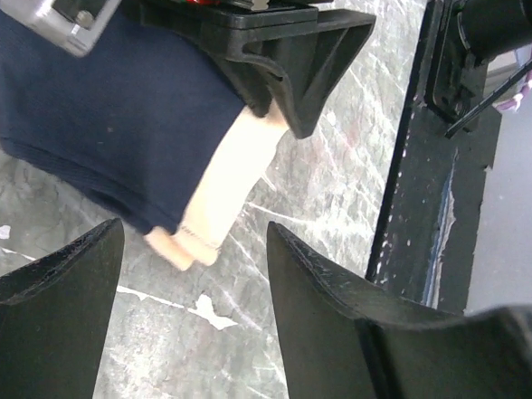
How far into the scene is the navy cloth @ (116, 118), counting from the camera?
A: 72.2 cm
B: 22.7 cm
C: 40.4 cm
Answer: B: 22.7 cm
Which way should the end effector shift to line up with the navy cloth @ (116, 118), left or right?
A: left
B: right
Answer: A: left
